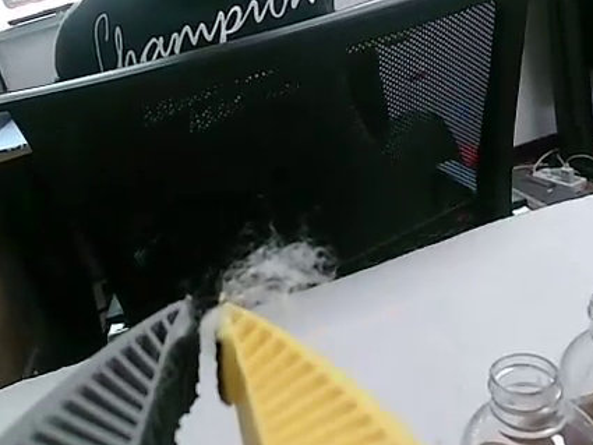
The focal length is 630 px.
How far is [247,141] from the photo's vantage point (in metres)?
0.540

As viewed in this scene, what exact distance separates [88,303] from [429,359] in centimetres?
177.7

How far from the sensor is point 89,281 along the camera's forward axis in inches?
77.28

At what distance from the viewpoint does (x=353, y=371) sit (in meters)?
0.373

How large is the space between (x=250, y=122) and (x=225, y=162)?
0.160 ft

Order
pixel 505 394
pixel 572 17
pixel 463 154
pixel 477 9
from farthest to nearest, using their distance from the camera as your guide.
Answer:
pixel 572 17 → pixel 463 154 → pixel 477 9 → pixel 505 394

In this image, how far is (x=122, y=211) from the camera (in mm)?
581

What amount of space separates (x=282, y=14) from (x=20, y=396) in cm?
56.0

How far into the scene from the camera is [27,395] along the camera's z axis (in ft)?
1.409

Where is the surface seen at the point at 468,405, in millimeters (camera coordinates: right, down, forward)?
(85, 91, 330)

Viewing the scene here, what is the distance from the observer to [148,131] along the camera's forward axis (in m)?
0.510

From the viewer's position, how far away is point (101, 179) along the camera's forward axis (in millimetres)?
549

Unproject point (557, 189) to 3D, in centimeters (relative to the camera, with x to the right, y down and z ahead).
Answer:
(88.5, -11.7, 222.3)

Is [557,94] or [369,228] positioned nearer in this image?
[369,228]

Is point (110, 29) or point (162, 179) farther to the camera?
point (110, 29)

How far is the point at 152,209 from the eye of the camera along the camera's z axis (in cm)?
58.1

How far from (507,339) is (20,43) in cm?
190.7
